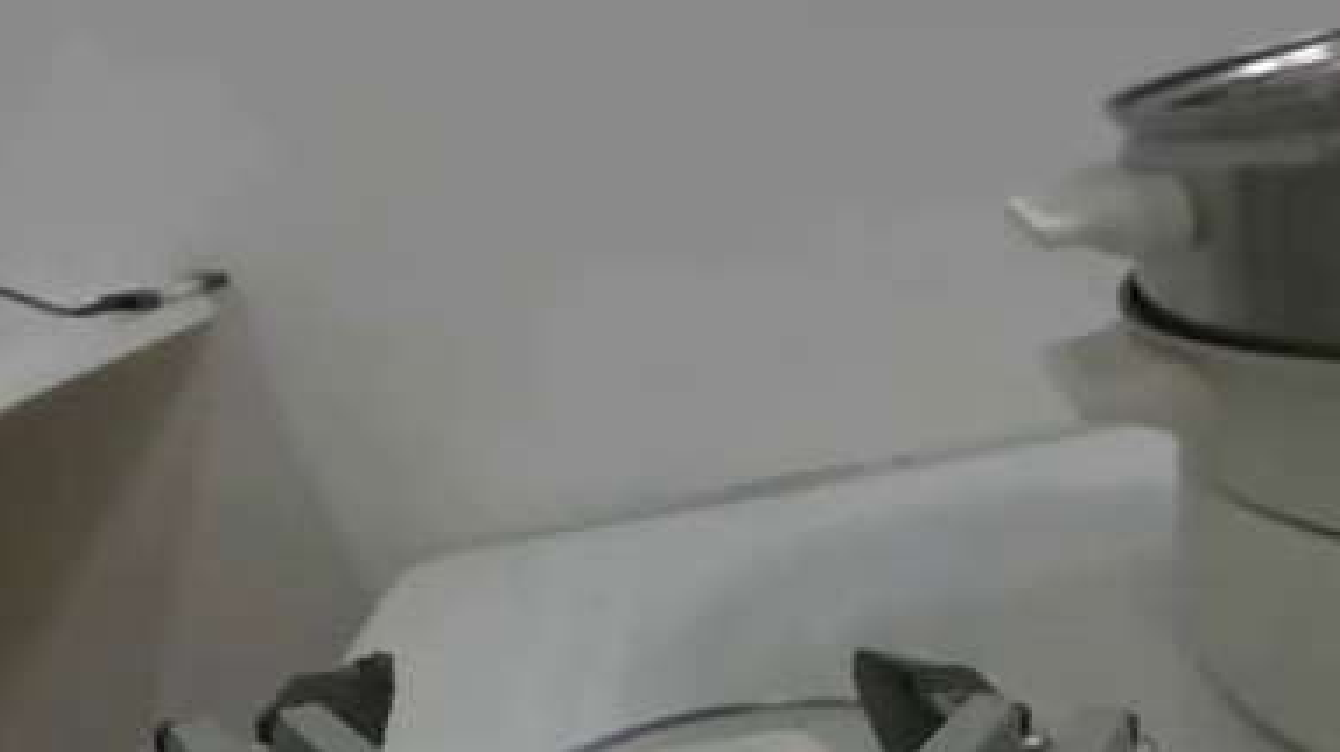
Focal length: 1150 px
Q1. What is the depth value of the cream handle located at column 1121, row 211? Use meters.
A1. 0.365 meters

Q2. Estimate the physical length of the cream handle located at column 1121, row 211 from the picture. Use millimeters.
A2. 58 millimeters

